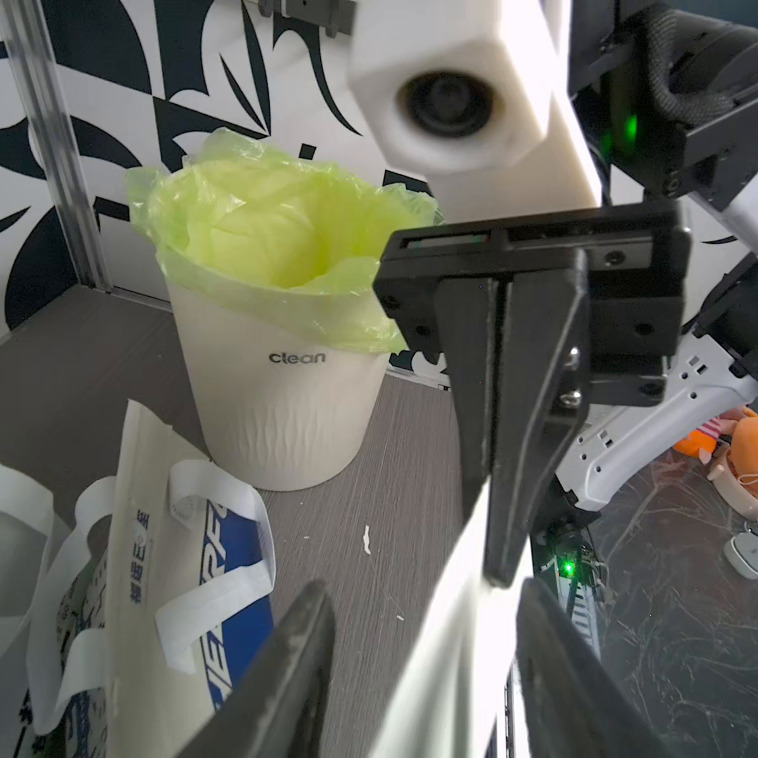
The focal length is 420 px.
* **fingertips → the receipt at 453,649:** 13 mm
